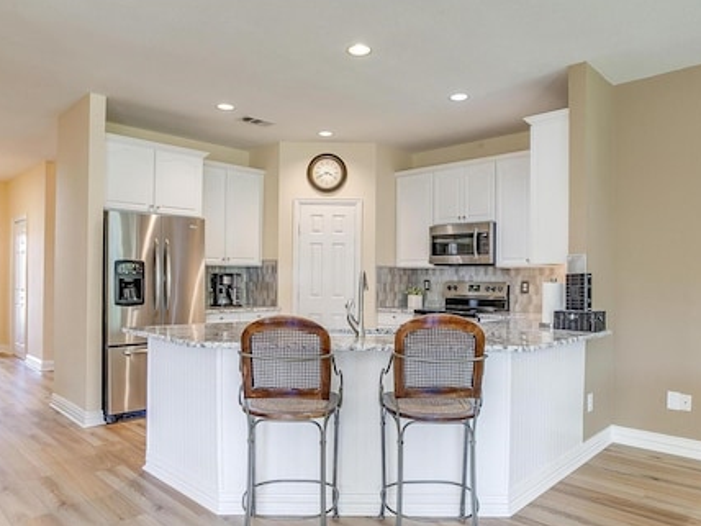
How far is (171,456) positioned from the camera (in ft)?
9.81

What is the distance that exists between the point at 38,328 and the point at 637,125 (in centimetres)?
699

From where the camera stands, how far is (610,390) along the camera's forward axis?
376cm

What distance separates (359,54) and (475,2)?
2.88 ft

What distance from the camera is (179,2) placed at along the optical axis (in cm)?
282

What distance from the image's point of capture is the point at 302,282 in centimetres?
553

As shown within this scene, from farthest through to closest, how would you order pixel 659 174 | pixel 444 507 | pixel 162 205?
pixel 162 205 > pixel 659 174 > pixel 444 507

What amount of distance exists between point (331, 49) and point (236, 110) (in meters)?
1.48

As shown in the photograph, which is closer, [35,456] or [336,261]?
[35,456]

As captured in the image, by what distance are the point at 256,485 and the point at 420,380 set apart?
95cm

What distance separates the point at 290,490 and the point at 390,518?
519mm

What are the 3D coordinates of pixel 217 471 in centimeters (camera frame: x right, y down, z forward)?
(-68, 107, 265)

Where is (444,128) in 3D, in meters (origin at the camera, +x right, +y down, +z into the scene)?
(0.90, -1.27, 5.09)

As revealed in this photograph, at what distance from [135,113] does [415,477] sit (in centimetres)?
389

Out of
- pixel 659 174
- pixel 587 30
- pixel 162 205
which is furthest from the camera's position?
pixel 162 205

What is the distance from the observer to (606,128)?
3.77 metres

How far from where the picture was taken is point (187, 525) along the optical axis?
2.47 metres

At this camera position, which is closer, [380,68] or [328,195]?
[380,68]

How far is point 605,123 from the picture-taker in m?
3.75

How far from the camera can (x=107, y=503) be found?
8.89 ft

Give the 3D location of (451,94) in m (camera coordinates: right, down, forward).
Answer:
(0.78, -1.30, 4.16)

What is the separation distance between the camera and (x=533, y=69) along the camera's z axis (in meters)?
3.65

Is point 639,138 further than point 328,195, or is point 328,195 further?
point 328,195
